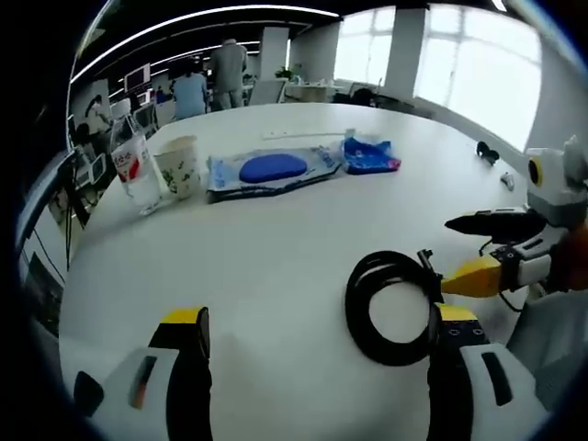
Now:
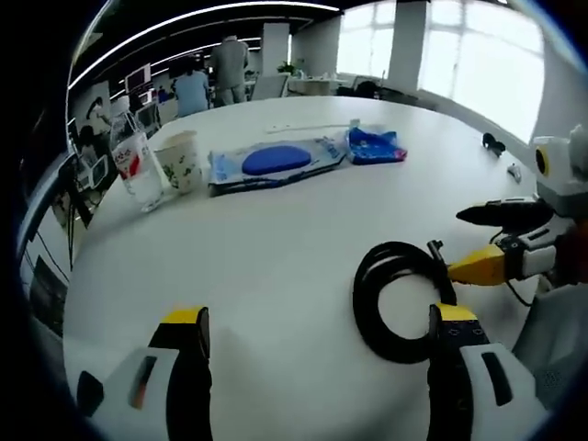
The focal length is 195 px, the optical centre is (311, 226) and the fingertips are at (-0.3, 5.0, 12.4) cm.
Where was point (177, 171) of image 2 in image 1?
[176, 176]
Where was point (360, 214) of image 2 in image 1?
[353, 223]
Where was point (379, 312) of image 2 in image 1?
[370, 318]
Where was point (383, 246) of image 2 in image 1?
[375, 255]
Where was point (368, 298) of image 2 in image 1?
[360, 304]
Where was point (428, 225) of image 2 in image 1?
[421, 234]
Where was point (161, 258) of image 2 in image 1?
[159, 261]
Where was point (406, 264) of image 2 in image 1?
[397, 272]
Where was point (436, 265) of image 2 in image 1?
[426, 274]
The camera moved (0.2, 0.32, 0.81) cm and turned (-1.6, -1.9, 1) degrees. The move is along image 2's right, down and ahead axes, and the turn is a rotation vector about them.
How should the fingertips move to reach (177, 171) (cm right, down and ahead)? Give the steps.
Same point in image 1: (176, 176)
Lens distortion: too large to triangulate
Depth ~ 21.3 cm
Right of the camera ~ -18.4 cm
Down from the camera ~ -7.5 cm
From the fingertips = (right, down, depth) - fingertips = (-18.4, -7.5, 21.3) - (-0.3, 5.0, 12.4) = (-18.1, -12.5, 8.9) cm
Between the fingers? no
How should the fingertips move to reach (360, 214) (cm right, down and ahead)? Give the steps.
Same point in image 1: (353, 223)
Lens distortion: small
Without the rotation = (353, 223) rotated by (1.6, 1.9, -1) degrees = (360, 217)
Parallax in y = 217 - 214 = 3 px, too small to triangulate
Depth ~ 22.4 cm
Right of the camera = (x - centre x) * depth / focal length = (360 - 311) * 22.4 / 195 = 5.6 cm
Down from the camera = (y - centre y) * depth / focal length = (214 - 226) * 22.4 / 195 = -1.4 cm
From the fingertips = (right, down, depth) - fingertips = (5.6, -1.4, 22.4) - (-0.3, 5.0, 12.4) = (5.9, -6.4, 10.0) cm
Between the fingers? no
